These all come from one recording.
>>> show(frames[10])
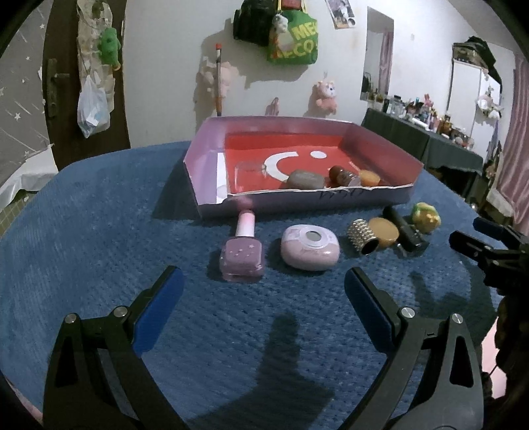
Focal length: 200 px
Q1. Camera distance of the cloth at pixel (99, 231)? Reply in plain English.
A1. Relative to the camera, the cloth at pixel (99, 231) sits at a depth of 185 millimeters.

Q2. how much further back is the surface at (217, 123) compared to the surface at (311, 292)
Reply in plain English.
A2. The camera's distance to the surface at (217, 123) is greater than its distance to the surface at (311, 292) by 205 millimeters.

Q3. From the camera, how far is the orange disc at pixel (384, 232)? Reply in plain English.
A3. From where the picture was taken, the orange disc at pixel (384, 232) is about 186 millimeters away.

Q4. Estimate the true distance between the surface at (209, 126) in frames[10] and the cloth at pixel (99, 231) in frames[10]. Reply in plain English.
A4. The actual distance between the surface at (209, 126) in frames[10] and the cloth at pixel (99, 231) in frames[10] is close to 267 millimeters.

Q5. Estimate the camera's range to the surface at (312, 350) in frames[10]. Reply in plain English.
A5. The range from the camera to the surface at (312, 350) in frames[10] is 112 millimeters.

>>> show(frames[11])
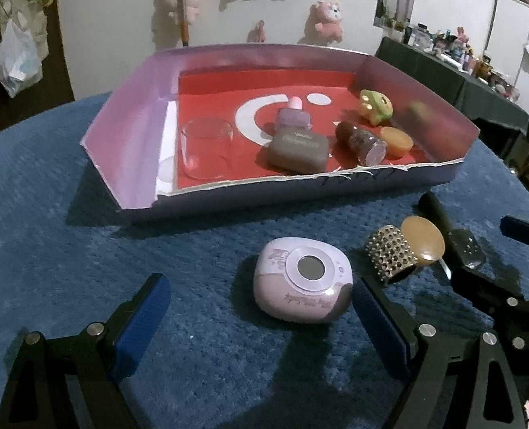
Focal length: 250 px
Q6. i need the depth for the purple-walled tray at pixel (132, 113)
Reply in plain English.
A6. Looking through the camera, the purple-walled tray at pixel (132, 113) is about 186 millimeters away.

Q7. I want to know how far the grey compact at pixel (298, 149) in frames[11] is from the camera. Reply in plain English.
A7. The z-distance from the camera to the grey compact at pixel (298, 149) in frames[11] is 186 millimeters.

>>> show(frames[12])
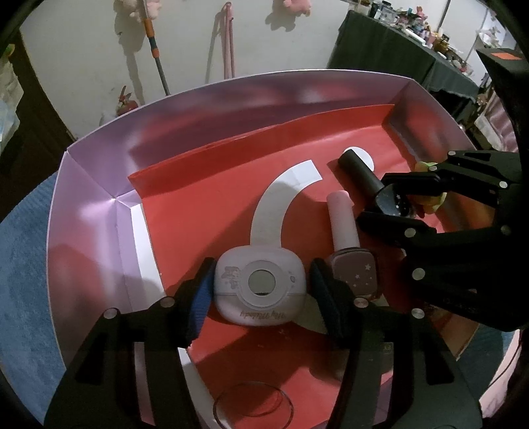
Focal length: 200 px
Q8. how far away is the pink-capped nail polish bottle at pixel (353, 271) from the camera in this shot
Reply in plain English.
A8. The camera is separated from the pink-capped nail polish bottle at pixel (353, 271) by 107 millimeters.

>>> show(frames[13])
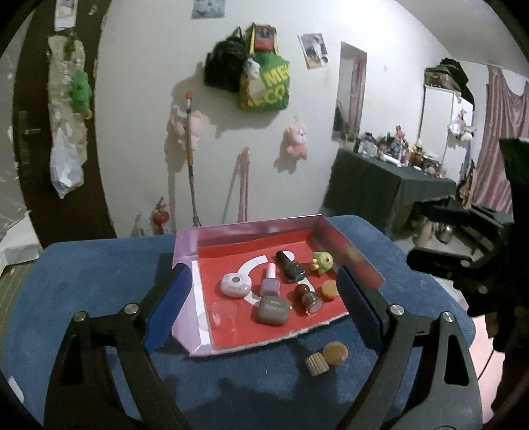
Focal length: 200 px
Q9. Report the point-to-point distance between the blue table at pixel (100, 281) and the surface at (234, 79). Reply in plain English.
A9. The direct distance between the blue table at pixel (100, 281) and the surface at (234, 79) works out to 1138 millimeters.

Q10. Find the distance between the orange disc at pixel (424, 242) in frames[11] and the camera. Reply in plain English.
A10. By my estimate, the orange disc at pixel (424, 242) in frames[11] is 140 millimeters from the camera.

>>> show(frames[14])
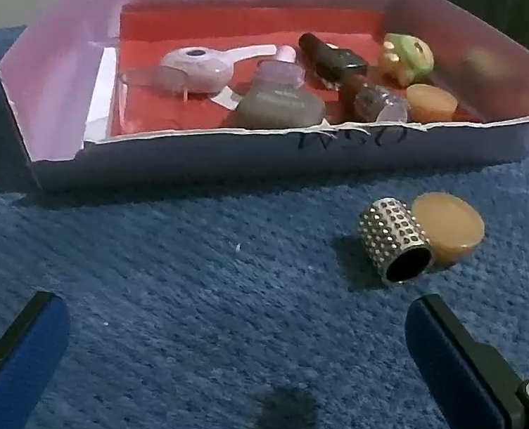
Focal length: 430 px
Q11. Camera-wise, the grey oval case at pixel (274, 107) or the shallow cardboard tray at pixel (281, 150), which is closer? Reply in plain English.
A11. When the grey oval case at pixel (274, 107) and the shallow cardboard tray at pixel (281, 150) are compared by distance to the camera, the closer is the shallow cardboard tray.

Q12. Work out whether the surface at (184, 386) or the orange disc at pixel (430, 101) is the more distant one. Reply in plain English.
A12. Of the surface at (184, 386) and the orange disc at pixel (430, 101), the camera is farther from the orange disc at pixel (430, 101).

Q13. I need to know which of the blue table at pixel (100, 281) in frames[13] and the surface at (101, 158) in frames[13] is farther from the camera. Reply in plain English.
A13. Measured from the camera, the farther of the blue table at pixel (100, 281) in frames[13] and the surface at (101, 158) in frames[13] is the surface at (101, 158) in frames[13].

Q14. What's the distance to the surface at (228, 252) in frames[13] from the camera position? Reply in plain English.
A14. The depth at the surface at (228, 252) in frames[13] is 403 millimeters.

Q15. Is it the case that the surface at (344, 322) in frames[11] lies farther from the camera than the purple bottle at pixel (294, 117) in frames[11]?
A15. no

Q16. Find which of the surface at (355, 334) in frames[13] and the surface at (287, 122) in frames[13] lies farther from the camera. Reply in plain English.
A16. Between the surface at (355, 334) in frames[13] and the surface at (287, 122) in frames[13], the greater distance from the camera belongs to the surface at (287, 122) in frames[13].

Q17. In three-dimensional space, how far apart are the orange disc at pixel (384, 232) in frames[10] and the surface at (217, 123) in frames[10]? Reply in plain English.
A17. The orange disc at pixel (384, 232) in frames[10] and the surface at (217, 123) in frames[10] sit about 330 millimeters from each other.

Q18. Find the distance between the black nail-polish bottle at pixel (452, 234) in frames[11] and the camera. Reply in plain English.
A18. The black nail-polish bottle at pixel (452, 234) in frames[11] appears at a camera distance of 141 millimeters.

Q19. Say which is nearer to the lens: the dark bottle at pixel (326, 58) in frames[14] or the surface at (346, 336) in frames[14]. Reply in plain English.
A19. Checking the dark bottle at pixel (326, 58) in frames[14] against the surface at (346, 336) in frames[14], the one with less depth is the surface at (346, 336) in frames[14].

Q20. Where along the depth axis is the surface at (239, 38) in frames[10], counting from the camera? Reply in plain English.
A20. The estimated depth of the surface at (239, 38) in frames[10] from the camera is 902 millimeters.

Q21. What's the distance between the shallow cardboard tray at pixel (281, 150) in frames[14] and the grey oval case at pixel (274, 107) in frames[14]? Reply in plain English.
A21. The direct distance between the shallow cardboard tray at pixel (281, 150) in frames[14] and the grey oval case at pixel (274, 107) in frames[14] works out to 49 millimeters.

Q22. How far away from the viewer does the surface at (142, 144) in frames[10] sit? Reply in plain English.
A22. The distance between the lens and the surface at (142, 144) in frames[10] is 1256 millimeters.

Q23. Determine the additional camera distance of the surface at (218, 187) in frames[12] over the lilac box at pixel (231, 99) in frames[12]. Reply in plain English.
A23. Subtracting the depth of the lilac box at pixel (231, 99) in frames[12] from that of the surface at (218, 187) in frames[12] gives 31 millimeters.

